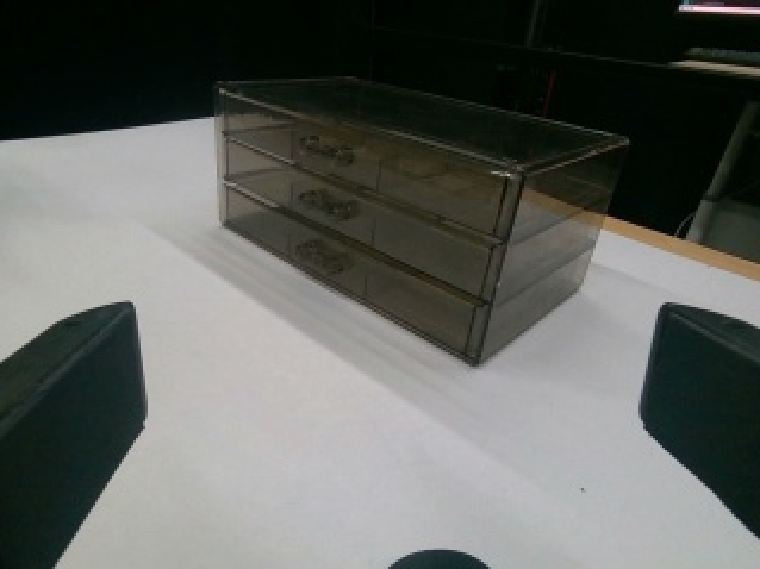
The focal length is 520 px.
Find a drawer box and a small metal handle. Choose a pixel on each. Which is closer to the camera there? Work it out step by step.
Drawer box: at (430, 198), depth ≈ 25.5 cm
Small metal handle: at (327, 260), depth ≈ 32.1 cm
Depths: 25.5 < 32.1
Closer to the camera: drawer box
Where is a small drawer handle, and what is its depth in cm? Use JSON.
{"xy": [315, 148], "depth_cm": 30.1}
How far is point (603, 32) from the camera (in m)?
1.79
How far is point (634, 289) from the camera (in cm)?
35.6
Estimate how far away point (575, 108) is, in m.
1.80
